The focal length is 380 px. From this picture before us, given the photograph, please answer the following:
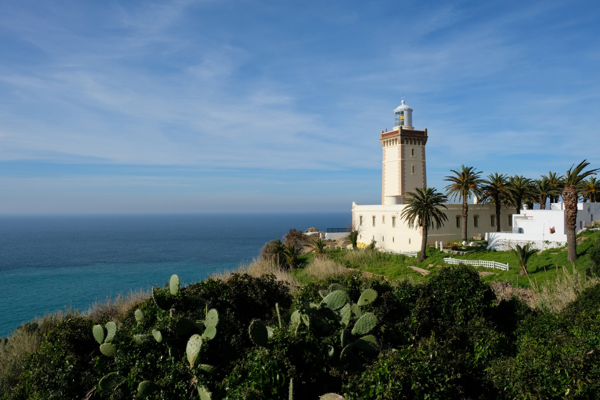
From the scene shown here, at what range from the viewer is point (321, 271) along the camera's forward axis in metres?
26.2

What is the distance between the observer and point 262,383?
5.07 meters

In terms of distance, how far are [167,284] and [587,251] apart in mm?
23223

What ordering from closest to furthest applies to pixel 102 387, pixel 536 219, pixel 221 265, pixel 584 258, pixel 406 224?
pixel 102 387 → pixel 584 258 → pixel 536 219 → pixel 406 224 → pixel 221 265

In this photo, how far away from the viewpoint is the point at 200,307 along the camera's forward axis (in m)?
8.32

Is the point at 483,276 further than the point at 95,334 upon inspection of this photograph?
Yes

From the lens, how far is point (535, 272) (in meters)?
21.1

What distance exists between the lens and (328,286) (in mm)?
10422

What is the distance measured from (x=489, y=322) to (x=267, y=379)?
6.49m

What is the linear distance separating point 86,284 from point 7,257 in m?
32.2

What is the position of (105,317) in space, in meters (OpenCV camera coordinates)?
(-4.74, 2.86, 9.28)

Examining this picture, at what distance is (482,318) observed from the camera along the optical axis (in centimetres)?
904

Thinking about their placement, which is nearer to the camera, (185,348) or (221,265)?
(185,348)

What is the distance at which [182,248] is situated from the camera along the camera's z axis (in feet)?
250

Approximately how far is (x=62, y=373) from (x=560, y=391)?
8.35 metres

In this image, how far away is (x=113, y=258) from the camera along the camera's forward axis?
59906 millimetres

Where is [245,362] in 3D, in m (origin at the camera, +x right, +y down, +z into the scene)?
(-0.80, 2.40, 5.62)

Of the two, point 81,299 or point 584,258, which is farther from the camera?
point 81,299

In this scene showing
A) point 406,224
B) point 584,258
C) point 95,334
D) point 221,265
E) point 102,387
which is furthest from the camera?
point 221,265

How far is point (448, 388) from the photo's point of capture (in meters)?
5.27

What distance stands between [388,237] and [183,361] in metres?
30.1

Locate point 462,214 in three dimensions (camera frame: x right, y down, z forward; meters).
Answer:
(13.40, 1.16, 31.41)

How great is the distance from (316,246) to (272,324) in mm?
26217
